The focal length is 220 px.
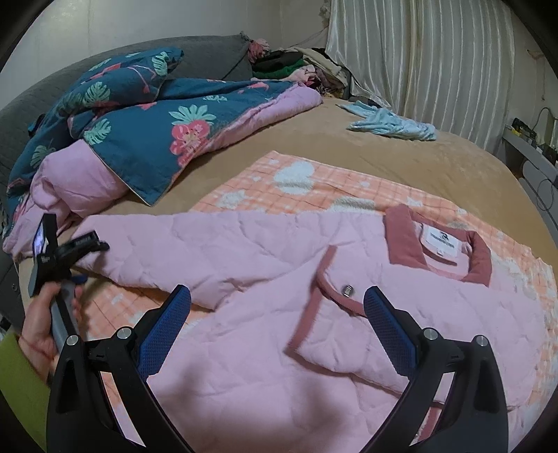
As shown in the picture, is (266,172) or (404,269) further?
(266,172)

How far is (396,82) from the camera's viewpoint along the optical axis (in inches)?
64.50

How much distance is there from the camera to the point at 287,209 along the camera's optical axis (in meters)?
0.40

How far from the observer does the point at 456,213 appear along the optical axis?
0.36 m

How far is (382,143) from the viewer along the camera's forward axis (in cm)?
67.4

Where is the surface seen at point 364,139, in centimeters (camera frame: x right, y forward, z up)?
(32.4, 70.1, 33.2)

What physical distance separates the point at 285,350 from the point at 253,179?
38.4cm

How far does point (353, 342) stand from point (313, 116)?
100.4cm

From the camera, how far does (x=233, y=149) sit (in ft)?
2.09

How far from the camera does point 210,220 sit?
1.136ft

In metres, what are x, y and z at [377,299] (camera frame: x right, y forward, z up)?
(0.049, 0.092, -0.035)

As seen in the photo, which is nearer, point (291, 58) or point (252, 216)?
point (252, 216)

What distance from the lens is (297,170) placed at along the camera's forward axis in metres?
0.51

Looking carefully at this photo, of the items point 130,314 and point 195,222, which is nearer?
point 130,314

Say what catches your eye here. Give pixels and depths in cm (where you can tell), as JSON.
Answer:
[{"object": "green sleeve", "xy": [17, 383]}, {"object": "orange checked blanket", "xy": [334, 194], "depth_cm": 42.7}, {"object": "grey headboard", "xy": [195, 59], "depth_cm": 107.2}, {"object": "pink jacket", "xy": [279, 365], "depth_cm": 18.2}, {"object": "light blue garment", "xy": [394, 125], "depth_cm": 74.4}]

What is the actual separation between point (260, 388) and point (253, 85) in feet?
3.65

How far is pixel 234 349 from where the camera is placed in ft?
0.63

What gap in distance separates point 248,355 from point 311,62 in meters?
2.15
